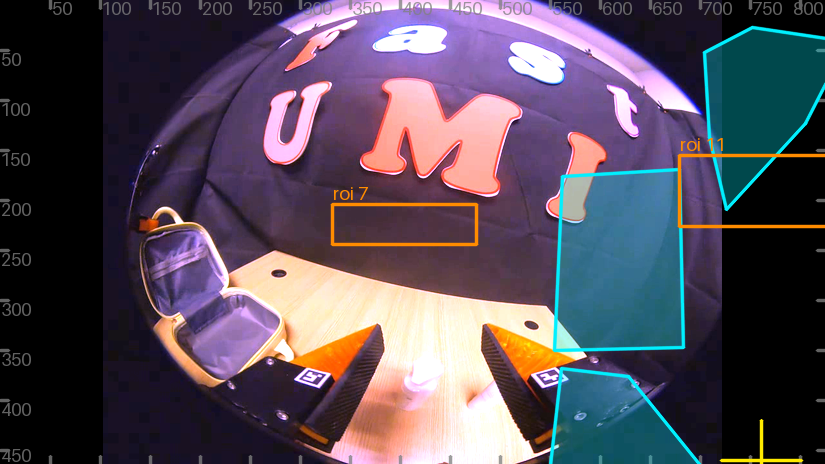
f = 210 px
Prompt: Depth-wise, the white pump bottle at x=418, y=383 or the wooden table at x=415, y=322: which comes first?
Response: The white pump bottle is in front.

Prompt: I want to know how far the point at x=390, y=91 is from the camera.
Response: It's 0.393 m away.

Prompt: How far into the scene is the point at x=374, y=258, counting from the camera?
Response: About 0.598 m from the camera.

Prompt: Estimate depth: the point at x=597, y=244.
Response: It's roughly 0.470 m from the lens.

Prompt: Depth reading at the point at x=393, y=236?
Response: The camera is 0.556 m from the point at x=393, y=236.

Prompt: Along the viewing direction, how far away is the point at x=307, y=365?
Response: Looks like 0.077 m.

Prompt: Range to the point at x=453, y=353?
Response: Estimated at 0.383 m.

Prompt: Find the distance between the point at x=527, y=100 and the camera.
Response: The camera is 0.355 m from the point at x=527, y=100.

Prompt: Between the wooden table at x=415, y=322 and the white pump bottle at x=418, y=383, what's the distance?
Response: Close to 0.324 m.

